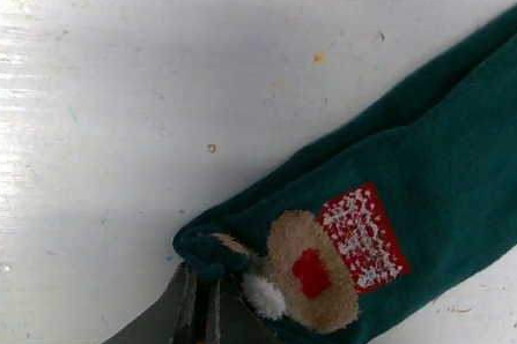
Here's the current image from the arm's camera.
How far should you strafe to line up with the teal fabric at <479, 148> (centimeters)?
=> Best guess: 9.7 cm to the right.
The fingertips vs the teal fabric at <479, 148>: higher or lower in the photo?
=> The fingertips are lower in the photo.
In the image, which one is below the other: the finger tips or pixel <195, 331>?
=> In the image, pixel <195, 331> is below the finger tips.
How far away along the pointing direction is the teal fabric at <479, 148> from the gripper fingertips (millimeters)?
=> Roughly 44 mm.
